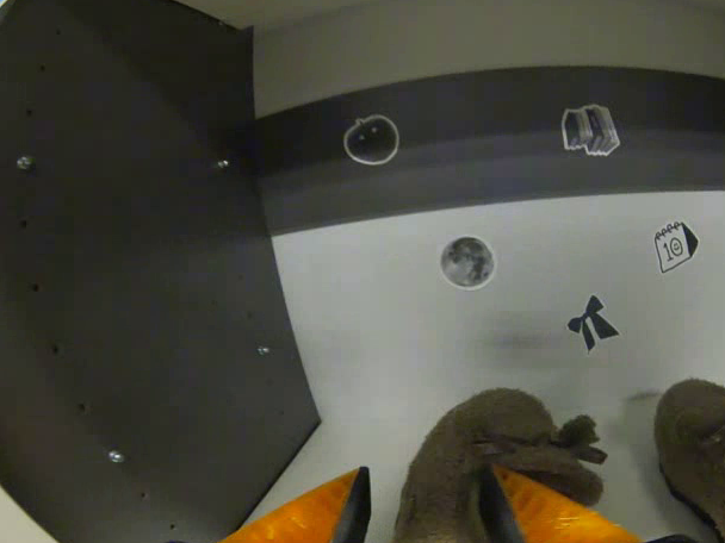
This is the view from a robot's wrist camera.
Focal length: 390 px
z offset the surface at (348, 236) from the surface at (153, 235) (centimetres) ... 9.2
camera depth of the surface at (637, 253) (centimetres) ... 22.6
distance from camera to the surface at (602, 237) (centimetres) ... 23.3
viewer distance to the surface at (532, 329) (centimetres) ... 26.4
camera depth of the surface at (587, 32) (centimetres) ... 19.5
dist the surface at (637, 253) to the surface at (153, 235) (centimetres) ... 32.3
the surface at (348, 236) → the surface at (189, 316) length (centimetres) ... 13.4
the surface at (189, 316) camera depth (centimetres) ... 21.8
